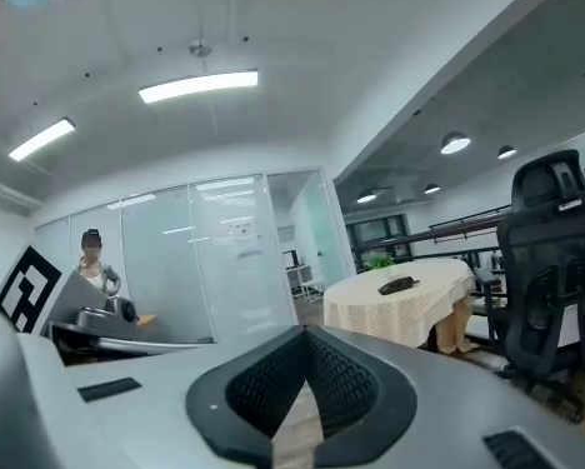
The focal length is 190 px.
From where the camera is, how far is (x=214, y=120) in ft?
7.040

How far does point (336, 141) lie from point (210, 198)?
2.027 metres

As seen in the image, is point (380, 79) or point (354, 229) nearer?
point (380, 79)

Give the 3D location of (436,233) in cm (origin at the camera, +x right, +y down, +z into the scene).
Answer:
(126.3, -0.8, 138.3)

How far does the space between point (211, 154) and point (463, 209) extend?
7.422 meters

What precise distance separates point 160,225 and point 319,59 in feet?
10.023

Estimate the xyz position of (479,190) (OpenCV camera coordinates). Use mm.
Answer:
(5844, -1379, 4225)

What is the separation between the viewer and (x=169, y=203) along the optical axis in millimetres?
2349

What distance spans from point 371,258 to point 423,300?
0.520 metres

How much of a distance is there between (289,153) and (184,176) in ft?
5.236

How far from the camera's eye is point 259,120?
2.741 m

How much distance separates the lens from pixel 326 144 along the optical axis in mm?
2951

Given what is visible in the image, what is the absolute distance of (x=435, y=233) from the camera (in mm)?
1403

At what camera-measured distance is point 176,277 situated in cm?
224.3

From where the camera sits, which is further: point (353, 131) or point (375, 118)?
point (353, 131)

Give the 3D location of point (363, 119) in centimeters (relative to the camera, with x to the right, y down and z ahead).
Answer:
(81.9, -136.9, 192.2)

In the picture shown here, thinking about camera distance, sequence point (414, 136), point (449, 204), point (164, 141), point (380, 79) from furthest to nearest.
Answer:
1. point (449, 204)
2. point (414, 136)
3. point (164, 141)
4. point (380, 79)

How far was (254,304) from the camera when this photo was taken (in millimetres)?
2401

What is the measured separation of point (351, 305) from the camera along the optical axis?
0.889 metres

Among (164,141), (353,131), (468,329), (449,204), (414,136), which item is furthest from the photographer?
(449,204)

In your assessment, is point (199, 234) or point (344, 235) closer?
point (199, 234)

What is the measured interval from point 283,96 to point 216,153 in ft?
4.390

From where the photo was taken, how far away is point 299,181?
3.147m
